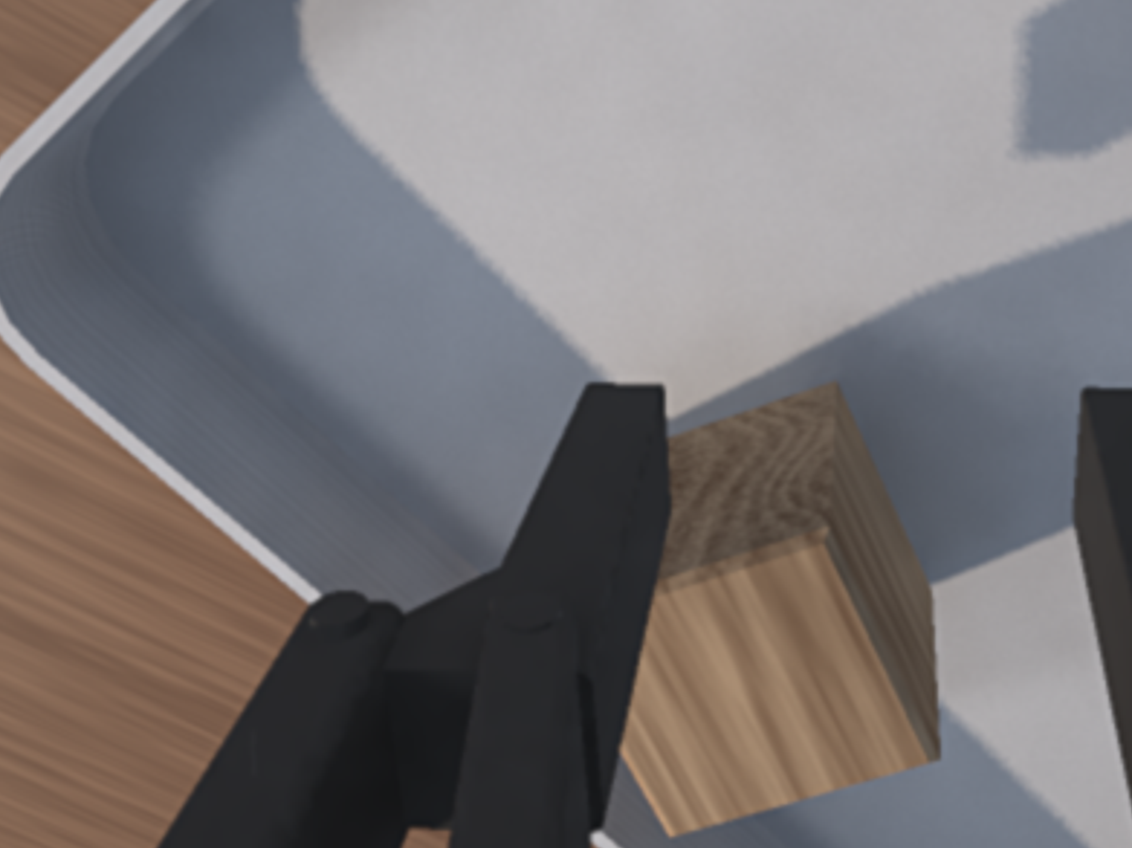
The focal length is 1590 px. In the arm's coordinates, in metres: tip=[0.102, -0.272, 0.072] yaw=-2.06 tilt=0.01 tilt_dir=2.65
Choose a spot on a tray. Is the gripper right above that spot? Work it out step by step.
Tray: at (875, 157)
Spot straight below the gripper: (872, 302)
Error right in the picture ≈ 0.000 m
Error up in the picture ≈ 0.019 m
Picture right, in the arm's axes = (cos(yaw), sin(yaw)) = (cos(-2.06), sin(-2.06)) = (-0.470, -0.883)
Picture up, in the arm's axes = (-sin(yaw), cos(yaw)) = (0.883, -0.470)
Move = error right × picture right + error up × picture up = 0.000 × (-0.470, -0.883) + 0.019 × (0.883, -0.470) = (0.017, -0.009) m
Target = tip + move = (0.102, -0.272) + (0.017, -0.009) = (0.119, -0.281) m
Distance to move = √(0.017² + (-0.009)²) = 0.019 m
Lined up (within 0.02 m)? 0.019 < 0.02, so yes
